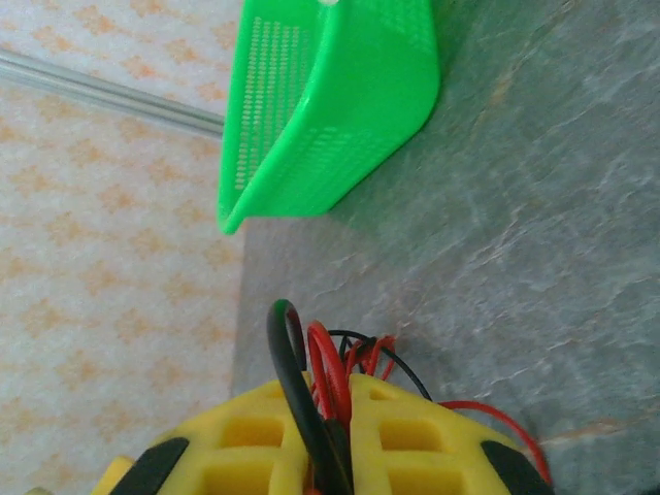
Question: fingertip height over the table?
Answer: 11.3 centimetres

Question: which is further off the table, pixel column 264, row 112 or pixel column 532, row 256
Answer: pixel column 264, row 112

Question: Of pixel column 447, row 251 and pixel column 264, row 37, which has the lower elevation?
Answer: pixel column 447, row 251

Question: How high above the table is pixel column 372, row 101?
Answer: 5.3 centimetres

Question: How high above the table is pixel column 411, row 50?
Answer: 3.4 centimetres

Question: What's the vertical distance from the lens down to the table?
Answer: 15.9 centimetres

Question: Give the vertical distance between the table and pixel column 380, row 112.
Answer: 4.4 centimetres

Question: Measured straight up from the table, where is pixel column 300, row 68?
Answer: 2.6 centimetres

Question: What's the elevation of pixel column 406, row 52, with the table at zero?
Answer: 3.9 centimetres

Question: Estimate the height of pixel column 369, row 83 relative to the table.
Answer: 6.0 centimetres

